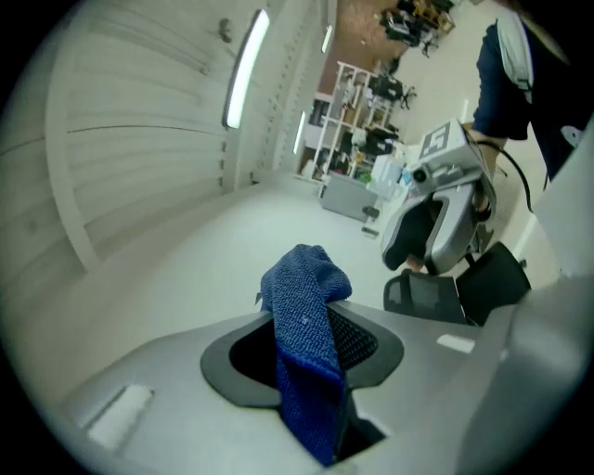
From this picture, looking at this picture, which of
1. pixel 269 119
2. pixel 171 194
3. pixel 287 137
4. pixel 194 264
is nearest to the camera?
pixel 194 264

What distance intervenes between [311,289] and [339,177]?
1996 millimetres

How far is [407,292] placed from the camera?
0.662m

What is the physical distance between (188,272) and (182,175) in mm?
994

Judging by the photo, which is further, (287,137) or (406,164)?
(287,137)

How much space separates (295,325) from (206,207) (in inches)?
60.67

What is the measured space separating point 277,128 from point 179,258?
9.953 ft

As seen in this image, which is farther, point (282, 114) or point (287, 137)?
point (287, 137)

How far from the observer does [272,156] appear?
2.822 meters

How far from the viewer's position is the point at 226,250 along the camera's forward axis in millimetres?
855

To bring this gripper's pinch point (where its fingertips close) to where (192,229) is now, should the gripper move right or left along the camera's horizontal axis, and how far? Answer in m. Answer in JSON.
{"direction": "left", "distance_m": 0.819}

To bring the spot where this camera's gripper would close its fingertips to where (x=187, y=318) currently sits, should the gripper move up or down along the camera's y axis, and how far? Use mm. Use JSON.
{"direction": "down", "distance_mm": 298}

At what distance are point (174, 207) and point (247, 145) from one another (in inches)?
59.85

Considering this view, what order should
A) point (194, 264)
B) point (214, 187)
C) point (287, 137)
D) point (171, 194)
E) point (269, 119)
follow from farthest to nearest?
point (287, 137) → point (269, 119) → point (214, 187) → point (171, 194) → point (194, 264)

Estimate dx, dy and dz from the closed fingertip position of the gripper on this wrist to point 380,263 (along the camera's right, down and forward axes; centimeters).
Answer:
(72.4, 20.9, 103.8)

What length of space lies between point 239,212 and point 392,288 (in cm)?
140.1

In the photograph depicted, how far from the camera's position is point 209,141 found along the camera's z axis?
3.861 ft

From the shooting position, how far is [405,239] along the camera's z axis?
138 millimetres

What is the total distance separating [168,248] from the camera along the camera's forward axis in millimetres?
688

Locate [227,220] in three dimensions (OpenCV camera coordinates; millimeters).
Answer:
(-631, -131, 1160)

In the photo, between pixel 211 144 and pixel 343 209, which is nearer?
pixel 211 144

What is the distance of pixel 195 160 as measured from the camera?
111.5 cm

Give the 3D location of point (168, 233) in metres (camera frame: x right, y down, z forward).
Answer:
(-0.935, -0.012, 0.788)

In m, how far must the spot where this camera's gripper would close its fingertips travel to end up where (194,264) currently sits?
0.834

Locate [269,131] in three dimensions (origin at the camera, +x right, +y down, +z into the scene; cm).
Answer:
(-61.6, -218.1, 250.8)

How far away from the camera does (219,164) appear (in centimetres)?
150.7

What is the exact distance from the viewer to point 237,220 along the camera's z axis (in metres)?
1.203
